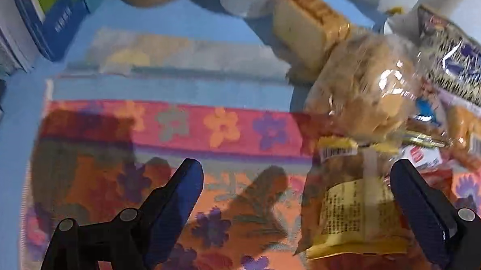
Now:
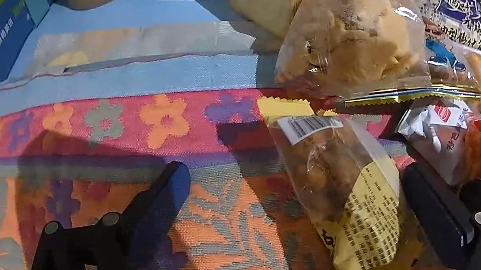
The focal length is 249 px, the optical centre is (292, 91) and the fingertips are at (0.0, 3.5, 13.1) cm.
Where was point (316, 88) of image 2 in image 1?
[332, 125]
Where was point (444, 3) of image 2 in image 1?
[447, 57]
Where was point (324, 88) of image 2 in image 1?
[337, 126]
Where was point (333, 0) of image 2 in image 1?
[355, 67]
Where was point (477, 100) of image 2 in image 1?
[446, 149]
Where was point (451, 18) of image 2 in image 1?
[450, 70]
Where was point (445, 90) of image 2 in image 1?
[422, 139]
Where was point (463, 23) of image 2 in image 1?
[460, 76]
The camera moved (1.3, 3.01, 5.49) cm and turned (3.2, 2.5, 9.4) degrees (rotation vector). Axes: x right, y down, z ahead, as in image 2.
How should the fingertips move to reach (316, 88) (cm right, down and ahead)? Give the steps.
Same point in image 1: (332, 125)
Lens distortion: small
Corrected for the turn = (332, 125) rotated by (-3.2, -2.5, -9.4) degrees = (327, 133)
Disparity in y = 133 − 88 = 45 px
Pixels from centre = 133 − 91 = 42 px
Depth = (focal length × move down − pixels from centre × move ahead) ÷ disparity = (249 × 3.01 − 42 × 5.49) ÷ 45 = (749.49 − 230.58) ÷ 45 = 518.91 ÷ 45 = 11.5 cm
Right of the camera = (x − centre x) × depth ÷ focal length = (316 − 292) × 11.5 ÷ 249 = 1.1 cm
Down from the camera = (y − centre y) × depth ÷ focal length = (88 − 91) × 11.5 ÷ 249 = -0.1 cm
Offset = (right, down, depth) − fingertips = (1.1, -0.1, 11.5) − (0.0, 3.5, 13.1) = (1.1, -3.6, -1.6) cm
Between the fingers? no
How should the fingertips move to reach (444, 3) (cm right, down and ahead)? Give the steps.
Same point in image 1: (447, 57)
Lens distortion: too large to triangulate
Estimated depth ≈ 18.5 cm
Right of the camera ≈ 13.7 cm
Down from the camera ≈ -8.0 cm
Offset = (right, down, depth) − fingertips = (13.7, -8.0, 18.5) − (0.0, 3.5, 13.1) = (13.7, -11.5, 5.4) cm
Between the fingers? no
